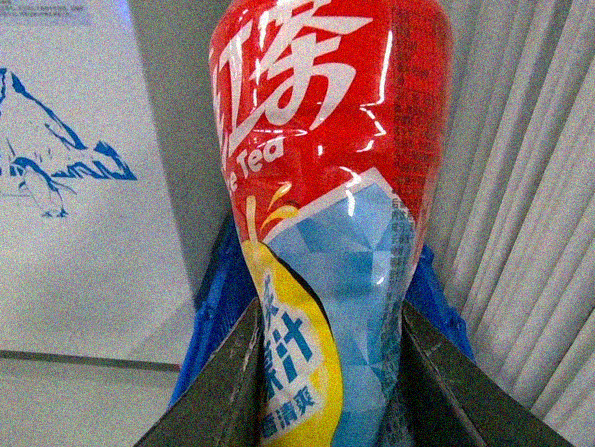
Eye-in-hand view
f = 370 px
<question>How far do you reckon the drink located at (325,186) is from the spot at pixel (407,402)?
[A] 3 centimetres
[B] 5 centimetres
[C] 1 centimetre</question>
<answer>[B] 5 centimetres</answer>
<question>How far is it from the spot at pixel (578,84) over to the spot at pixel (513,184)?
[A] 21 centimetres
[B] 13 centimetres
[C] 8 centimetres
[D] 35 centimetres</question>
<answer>[B] 13 centimetres</answer>
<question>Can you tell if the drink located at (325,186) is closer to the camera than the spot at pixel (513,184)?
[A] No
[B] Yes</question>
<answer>[B] Yes</answer>
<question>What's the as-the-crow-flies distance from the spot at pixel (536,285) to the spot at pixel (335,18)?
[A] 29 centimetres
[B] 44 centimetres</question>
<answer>[B] 44 centimetres</answer>
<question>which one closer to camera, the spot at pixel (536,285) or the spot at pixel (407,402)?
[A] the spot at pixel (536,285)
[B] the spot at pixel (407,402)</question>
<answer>[B] the spot at pixel (407,402)</answer>
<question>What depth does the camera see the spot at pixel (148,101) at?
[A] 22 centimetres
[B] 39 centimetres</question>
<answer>[B] 39 centimetres</answer>
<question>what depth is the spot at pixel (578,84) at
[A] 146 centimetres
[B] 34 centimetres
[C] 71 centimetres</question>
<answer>[B] 34 centimetres</answer>
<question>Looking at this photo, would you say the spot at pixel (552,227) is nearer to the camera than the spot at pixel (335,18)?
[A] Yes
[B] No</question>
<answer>[B] No</answer>
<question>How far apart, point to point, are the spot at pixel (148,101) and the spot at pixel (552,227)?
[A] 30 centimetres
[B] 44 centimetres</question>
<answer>[B] 44 centimetres</answer>
